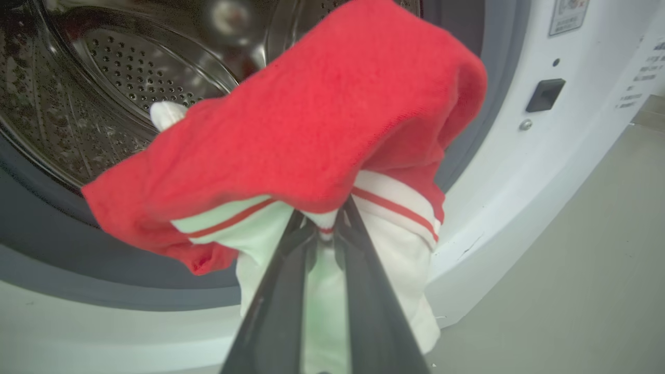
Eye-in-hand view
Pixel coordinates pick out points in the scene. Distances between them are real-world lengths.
Please give distance of pixel (47, 256) from pixel (69, 276).
Roughly 2.2 centimetres.

How far away from the viewer does pixel (195, 329) sit?
I'd estimate 24.8 centimetres.

What's the additional depth of pixel (131, 308) compared with pixel (50, 252)?
The gap is 4.9 centimetres.

